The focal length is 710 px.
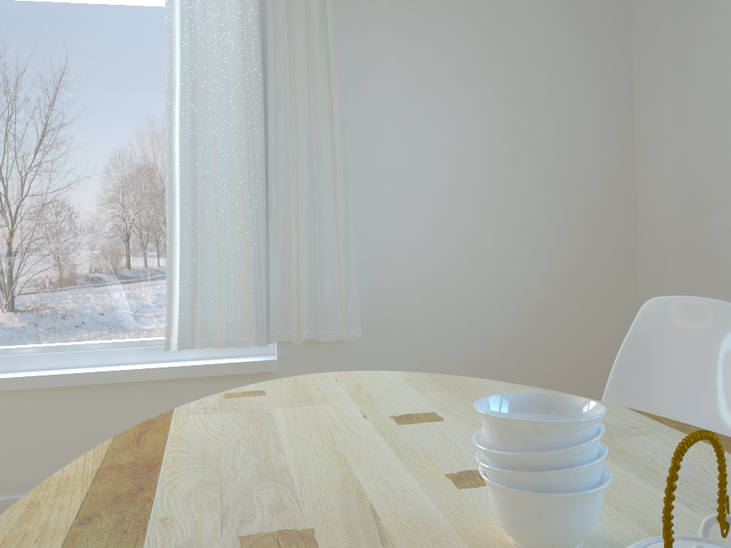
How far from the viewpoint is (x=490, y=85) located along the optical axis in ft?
10.2

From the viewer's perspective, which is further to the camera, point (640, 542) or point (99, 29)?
point (99, 29)

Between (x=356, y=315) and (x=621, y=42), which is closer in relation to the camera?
(x=356, y=315)

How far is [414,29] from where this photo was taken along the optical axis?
3.02m

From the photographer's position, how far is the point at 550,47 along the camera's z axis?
3.16 metres

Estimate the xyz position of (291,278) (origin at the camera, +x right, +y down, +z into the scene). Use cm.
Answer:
(-30, 2, 289)

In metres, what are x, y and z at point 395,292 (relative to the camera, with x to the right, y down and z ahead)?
(0.13, 0.08, 3.08)

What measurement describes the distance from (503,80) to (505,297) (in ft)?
3.22

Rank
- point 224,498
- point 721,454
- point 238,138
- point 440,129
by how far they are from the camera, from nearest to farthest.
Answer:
1. point 721,454
2. point 224,498
3. point 238,138
4. point 440,129

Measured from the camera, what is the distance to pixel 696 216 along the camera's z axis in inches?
114

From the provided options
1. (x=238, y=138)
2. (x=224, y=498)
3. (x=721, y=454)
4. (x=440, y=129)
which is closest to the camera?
(x=721, y=454)

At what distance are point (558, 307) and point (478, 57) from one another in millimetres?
1193

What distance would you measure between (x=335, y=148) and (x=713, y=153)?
152cm

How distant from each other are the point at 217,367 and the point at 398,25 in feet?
5.36

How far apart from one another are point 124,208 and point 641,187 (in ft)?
7.57

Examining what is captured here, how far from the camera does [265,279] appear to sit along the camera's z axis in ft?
9.34

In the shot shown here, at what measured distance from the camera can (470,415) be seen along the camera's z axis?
4.52ft

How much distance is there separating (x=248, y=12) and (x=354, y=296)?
124 centimetres

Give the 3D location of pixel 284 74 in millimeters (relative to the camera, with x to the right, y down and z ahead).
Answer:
(-331, -816, 2853)

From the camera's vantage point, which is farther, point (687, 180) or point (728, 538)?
point (687, 180)

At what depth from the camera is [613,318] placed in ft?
10.9

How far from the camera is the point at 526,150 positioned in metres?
3.17

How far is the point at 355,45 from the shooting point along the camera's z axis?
2.97m
